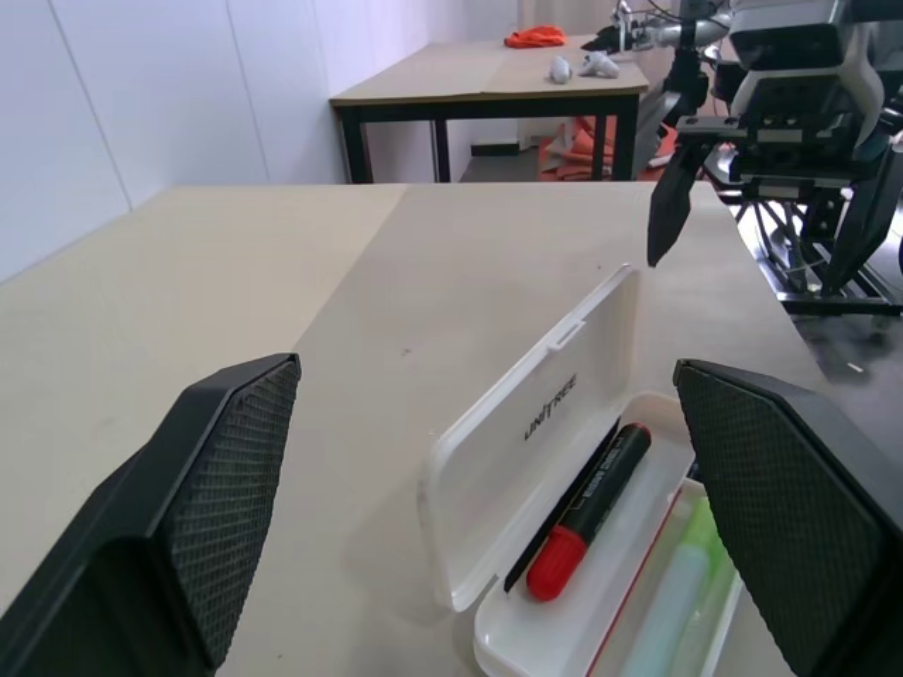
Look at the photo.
Please report the distance between the lens and the marker located at (x=572, y=536). Round it.
25 centimeters
Measure the width of the marker located at (x=572, y=536) from the image. Round it.
2 centimeters
